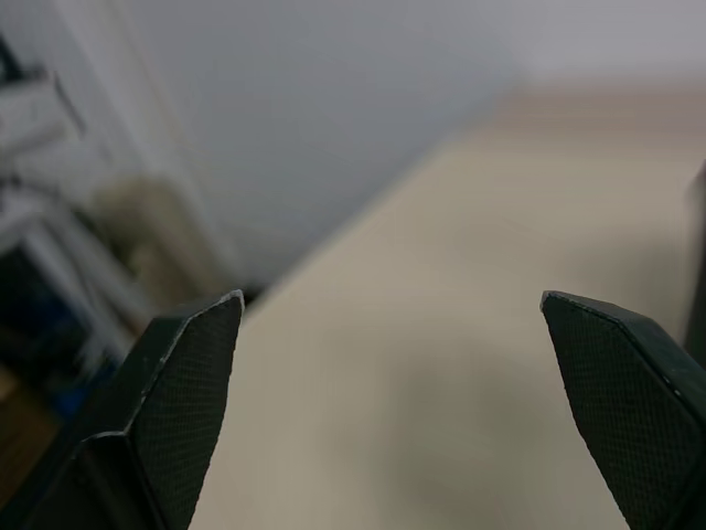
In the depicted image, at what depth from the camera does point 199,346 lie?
0.076 meters

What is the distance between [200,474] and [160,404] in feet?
0.069

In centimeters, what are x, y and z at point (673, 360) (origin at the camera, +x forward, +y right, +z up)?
(6.5, 4.9, -1.4)

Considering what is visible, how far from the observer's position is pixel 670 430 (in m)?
0.061

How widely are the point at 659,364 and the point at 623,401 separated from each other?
0.034 feet

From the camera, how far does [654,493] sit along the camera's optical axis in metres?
0.064

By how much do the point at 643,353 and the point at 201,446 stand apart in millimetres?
75

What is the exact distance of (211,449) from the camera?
0.080 m

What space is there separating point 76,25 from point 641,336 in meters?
1.204

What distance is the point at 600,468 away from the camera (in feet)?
0.259

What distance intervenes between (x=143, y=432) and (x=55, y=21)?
1232mm

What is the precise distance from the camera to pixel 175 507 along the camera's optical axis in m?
0.066

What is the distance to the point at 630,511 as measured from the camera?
0.070m

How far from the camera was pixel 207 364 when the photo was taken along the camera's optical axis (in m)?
0.080

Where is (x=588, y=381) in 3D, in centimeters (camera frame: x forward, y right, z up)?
(8.3, 4.6, -2.2)

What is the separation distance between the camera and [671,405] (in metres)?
0.061

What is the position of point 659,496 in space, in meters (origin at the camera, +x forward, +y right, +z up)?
(0.063, 0.045, -0.034)
